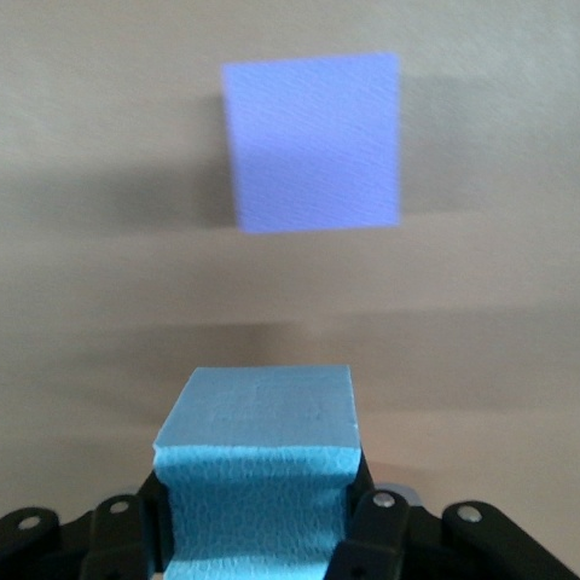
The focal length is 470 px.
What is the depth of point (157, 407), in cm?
27.5
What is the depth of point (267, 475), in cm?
12.9
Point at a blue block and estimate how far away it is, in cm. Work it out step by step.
Position in the image: (313, 121)
Edge pixels: (310, 58), (319, 228)
Span in the image = √((319 − 310)² + (228 − 58)²) = 170 px
Real span ≈ 5.7 cm
Distance from the camera = focal length × real span / span in the image = 470 × 5.7 / 170 = 15.8 cm
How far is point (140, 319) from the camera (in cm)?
25.7
